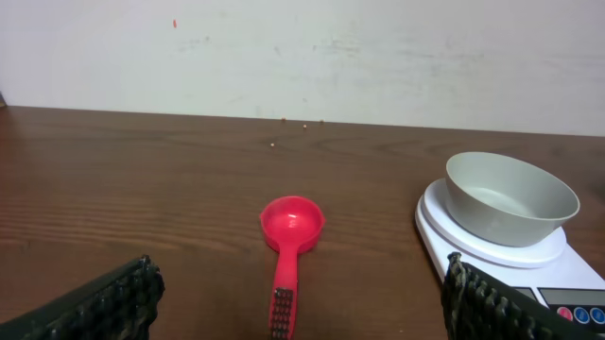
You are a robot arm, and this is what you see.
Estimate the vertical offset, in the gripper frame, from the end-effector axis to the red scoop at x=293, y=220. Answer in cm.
Move the gripper 12.4 centimetres down.

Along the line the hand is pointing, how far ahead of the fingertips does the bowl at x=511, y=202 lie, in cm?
Still 22.4 centimetres.

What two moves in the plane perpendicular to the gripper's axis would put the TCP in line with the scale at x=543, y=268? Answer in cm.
It's 22.9 centimetres right and 14.1 centimetres down.

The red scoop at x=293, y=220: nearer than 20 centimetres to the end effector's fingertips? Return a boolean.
false

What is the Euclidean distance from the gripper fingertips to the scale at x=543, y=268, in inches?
Around 12.1 inches to the scale at x=543, y=268.

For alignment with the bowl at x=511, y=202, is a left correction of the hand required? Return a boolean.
false

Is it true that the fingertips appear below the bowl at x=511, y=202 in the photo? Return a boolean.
True.

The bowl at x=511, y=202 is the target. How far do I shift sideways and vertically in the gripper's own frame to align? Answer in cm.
Shift 23.4 centimetres right and 11.2 centimetres down.

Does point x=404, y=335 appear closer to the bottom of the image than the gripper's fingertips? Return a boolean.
True.

